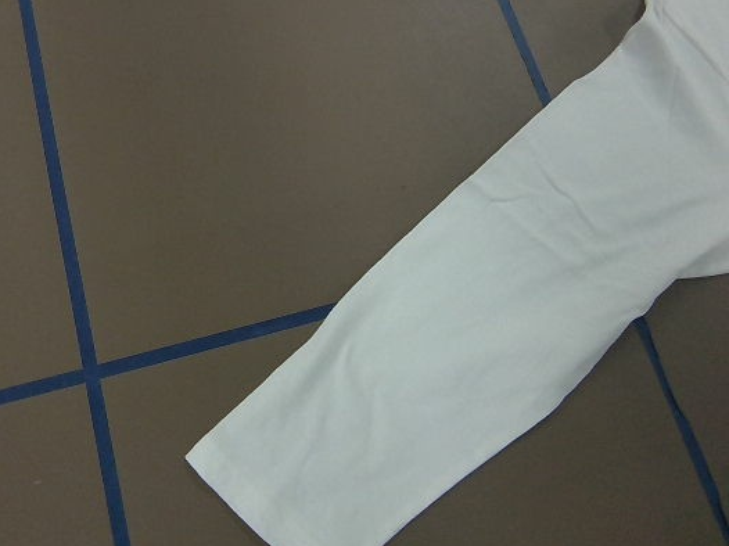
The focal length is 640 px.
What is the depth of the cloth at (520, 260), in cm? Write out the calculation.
Actual size ≈ 15.9 cm
Endpoints: (452, 193), (607, 347)
Size in the image = √((607 − 452)² + (347 − 193)²) = 218 px
Depth = focal length × actual size / size in the image = 640 × 15.9 / 218 = 46.7 cm
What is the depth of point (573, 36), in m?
0.563
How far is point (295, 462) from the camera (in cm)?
43.7
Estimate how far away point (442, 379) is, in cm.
46.1
